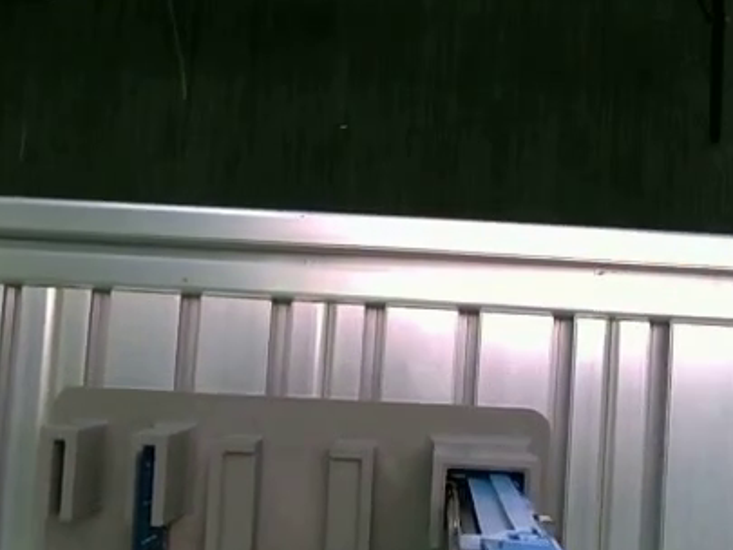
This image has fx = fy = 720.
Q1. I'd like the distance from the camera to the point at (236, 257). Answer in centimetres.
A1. 30.3

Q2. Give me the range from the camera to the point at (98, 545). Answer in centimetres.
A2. 29.1

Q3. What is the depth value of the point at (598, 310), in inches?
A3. 11.4

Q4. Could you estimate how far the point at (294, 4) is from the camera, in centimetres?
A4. 109.8

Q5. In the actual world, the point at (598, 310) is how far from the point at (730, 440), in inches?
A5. 3.0

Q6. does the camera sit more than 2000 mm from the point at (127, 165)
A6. no

